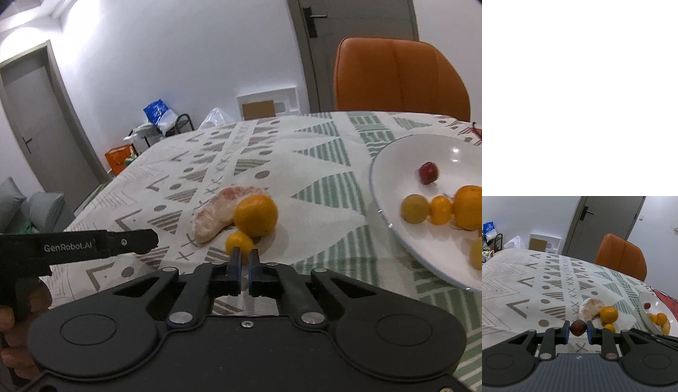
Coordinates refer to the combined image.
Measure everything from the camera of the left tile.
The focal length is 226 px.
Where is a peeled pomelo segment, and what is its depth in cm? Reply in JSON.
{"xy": [216, 211], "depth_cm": 22.4}
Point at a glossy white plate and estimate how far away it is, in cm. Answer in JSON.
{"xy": [391, 157], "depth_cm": 19.1}
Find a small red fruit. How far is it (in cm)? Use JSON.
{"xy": [428, 172], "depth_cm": 17.2}
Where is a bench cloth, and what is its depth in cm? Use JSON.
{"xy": [316, 193], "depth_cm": 22.1}
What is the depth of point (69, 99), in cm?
176.8
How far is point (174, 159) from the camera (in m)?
0.394
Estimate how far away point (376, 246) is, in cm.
15.5
